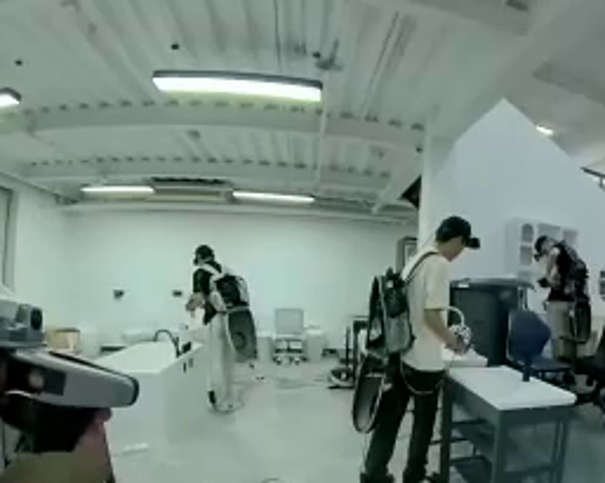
What depth would a depth sensor at the camera report for the spot at pixel (x=182, y=356)? Tell me briefly. The depth of the spot at pixel (x=182, y=356) is 11.0 feet.
Now find how far the spot at pixel (x=208, y=114) is from the spot at pixel (x=455, y=293). Use a full sentence. Taking depth into account, the spot at pixel (x=455, y=293) and the spot at pixel (x=208, y=114) are 9.2 feet apart.
Which has more distance from the camera: the spot at pixel (x=519, y=199) or the spot at pixel (x=455, y=293)? Use a full sentence. Of the spot at pixel (x=455, y=293) and the spot at pixel (x=519, y=199), the one sitting further away is the spot at pixel (x=519, y=199).
